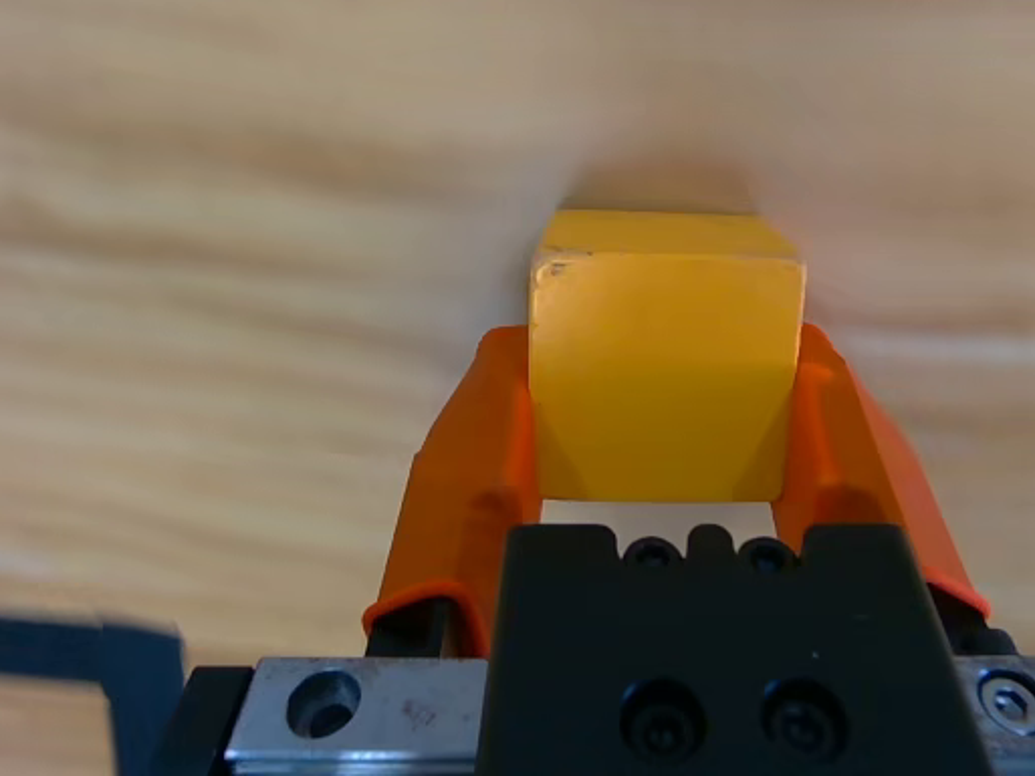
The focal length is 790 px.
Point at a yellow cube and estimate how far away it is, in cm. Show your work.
Position in the image: (666, 317)
Edges: (531, 354), (795, 361)
Size in the image = sqrt((795 - 531)^2 + (361 - 354)^2) = 264 px
Actual size: about 4.0 cm
Depth = focal length * actual size / size in the image = 790 * 4.0 / 264 = 12.0 cm
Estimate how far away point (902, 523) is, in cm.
9.4
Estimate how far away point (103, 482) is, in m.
0.172
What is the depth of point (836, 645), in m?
0.069
